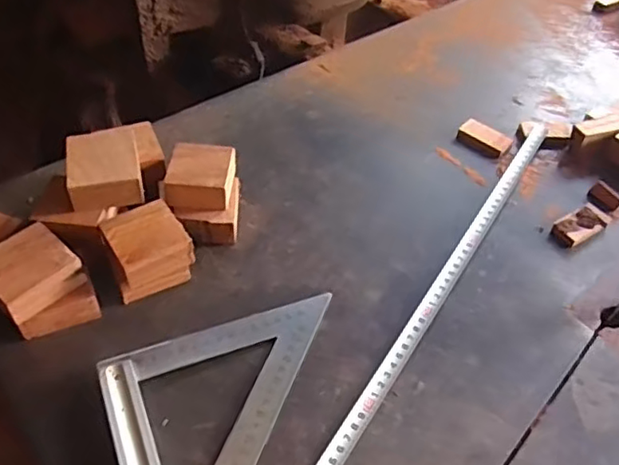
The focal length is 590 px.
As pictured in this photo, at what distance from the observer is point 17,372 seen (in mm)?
443

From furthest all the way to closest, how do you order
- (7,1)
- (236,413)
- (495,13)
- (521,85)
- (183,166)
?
(7,1)
(495,13)
(521,85)
(183,166)
(236,413)

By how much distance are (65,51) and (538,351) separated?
108.9 centimetres

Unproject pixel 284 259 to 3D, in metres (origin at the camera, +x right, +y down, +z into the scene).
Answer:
(-0.022, 0.024, 0.527)

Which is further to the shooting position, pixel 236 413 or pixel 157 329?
pixel 157 329

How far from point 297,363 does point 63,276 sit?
0.189 metres

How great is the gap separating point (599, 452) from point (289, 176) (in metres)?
0.361

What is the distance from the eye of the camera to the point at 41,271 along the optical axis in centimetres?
43.8

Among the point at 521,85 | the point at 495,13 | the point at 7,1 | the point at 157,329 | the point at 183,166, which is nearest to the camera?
the point at 157,329

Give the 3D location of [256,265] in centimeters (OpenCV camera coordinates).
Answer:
(-4.7, 2.9, 52.2)

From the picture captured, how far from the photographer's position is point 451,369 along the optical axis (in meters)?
0.464

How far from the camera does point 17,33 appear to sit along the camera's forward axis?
1.377 meters

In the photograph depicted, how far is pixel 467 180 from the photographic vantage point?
0.612m

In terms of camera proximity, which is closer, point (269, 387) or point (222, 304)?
point (269, 387)

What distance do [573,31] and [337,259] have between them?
56.0 centimetres

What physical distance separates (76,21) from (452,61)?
79.1 centimetres

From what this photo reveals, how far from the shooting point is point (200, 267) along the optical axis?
51.8 centimetres

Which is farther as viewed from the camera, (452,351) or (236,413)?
(452,351)

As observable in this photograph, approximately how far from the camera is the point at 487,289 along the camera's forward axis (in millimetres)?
520

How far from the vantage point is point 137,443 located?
400 millimetres

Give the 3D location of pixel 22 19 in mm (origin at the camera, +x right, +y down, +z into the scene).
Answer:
(-661, -490, 1367)

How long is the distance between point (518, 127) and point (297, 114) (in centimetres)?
25.2

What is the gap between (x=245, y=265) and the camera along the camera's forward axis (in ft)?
1.710
